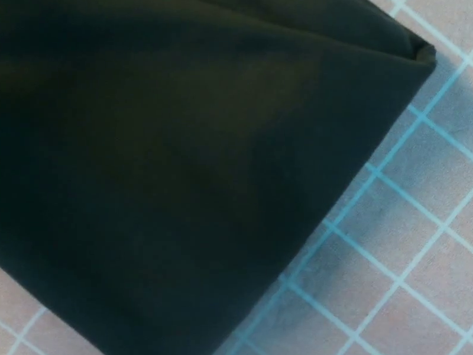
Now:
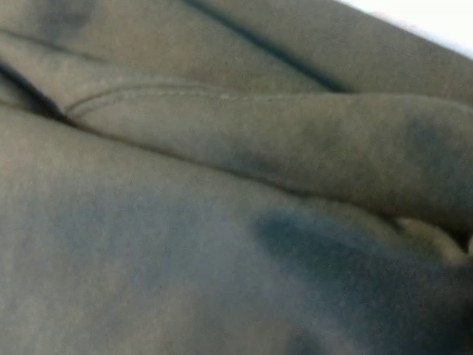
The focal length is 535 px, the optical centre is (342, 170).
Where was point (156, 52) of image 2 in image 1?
out of view
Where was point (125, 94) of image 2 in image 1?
out of view
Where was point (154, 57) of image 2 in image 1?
out of view
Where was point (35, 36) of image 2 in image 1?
out of view
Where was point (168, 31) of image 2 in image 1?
out of view
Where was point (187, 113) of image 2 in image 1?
out of view
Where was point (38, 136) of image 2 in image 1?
out of view
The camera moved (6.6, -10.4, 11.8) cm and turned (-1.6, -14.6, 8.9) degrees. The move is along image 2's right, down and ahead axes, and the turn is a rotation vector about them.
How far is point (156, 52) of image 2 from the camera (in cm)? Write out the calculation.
Match in image 1: out of view, so can't triangulate
Estimated depth ≈ 15.7 cm
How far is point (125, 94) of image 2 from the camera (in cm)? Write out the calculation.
Match in image 1: out of view, so can't triangulate
Estimated depth ≈ 15.0 cm
